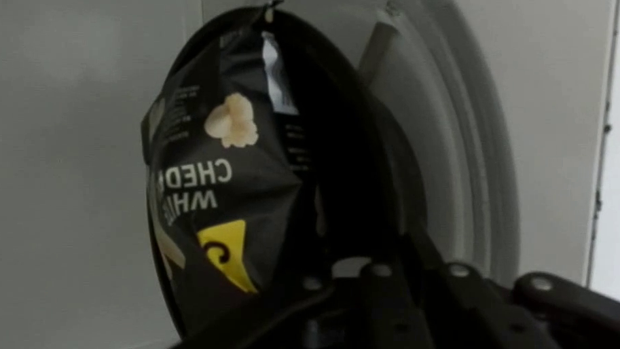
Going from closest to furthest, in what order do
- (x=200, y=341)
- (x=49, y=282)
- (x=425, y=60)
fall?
1. (x=200, y=341)
2. (x=425, y=60)
3. (x=49, y=282)

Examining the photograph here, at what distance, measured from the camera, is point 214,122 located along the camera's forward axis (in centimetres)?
16.8

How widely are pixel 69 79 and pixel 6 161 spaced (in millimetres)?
79

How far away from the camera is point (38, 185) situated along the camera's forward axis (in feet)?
1.273

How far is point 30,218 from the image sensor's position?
38.7 cm

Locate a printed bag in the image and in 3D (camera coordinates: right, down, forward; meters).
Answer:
[254,174], at (-0.018, 0.000, 0.159)

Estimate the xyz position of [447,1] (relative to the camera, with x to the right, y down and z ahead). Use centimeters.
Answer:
(5.2, -6.6, 19.5)

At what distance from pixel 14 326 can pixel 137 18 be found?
267mm

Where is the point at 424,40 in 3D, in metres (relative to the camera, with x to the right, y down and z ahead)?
(0.047, -0.055, 0.207)

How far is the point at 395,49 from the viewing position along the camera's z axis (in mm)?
226

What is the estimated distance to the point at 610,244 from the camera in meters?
0.158

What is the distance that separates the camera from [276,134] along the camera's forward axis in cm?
16.3

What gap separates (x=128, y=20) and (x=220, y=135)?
11.53 inches

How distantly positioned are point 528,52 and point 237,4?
9.92 inches

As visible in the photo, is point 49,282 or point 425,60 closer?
point 425,60

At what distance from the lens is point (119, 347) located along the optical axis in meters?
0.434

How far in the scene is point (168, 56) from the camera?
42.9 cm

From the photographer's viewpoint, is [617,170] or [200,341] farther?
[617,170]
